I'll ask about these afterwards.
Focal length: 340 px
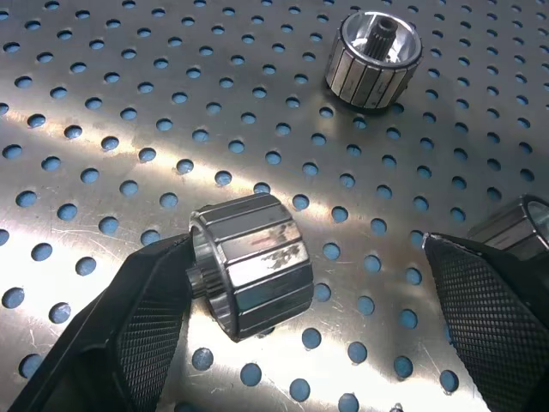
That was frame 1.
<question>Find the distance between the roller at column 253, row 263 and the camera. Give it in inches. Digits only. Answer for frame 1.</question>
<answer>3.4</answer>
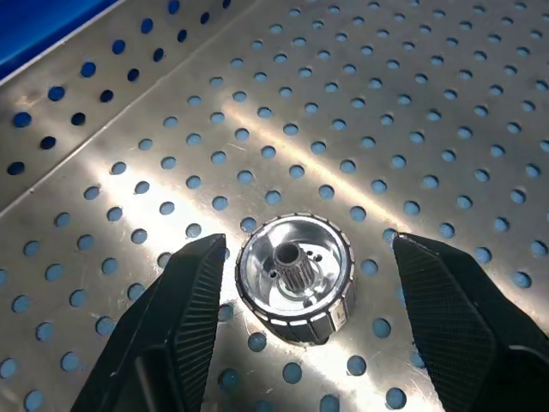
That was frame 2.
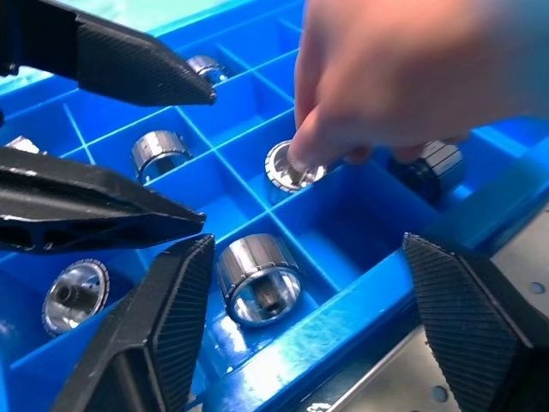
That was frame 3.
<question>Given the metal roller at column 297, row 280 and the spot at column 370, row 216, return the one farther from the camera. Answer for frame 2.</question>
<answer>spot at column 370, row 216</answer>
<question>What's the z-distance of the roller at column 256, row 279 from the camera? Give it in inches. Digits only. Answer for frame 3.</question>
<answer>5.7</answer>
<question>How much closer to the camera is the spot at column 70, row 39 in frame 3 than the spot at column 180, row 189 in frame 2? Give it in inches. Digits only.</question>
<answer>1.3</answer>
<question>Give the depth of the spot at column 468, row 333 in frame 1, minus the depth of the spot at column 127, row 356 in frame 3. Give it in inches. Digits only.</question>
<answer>0.8</answer>
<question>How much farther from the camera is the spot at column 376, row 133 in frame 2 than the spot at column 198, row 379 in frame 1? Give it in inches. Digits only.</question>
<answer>2.4</answer>
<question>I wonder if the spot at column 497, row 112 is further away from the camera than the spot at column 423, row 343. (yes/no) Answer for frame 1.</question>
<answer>yes</answer>
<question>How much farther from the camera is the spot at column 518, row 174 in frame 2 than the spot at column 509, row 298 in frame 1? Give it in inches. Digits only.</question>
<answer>3.3</answer>
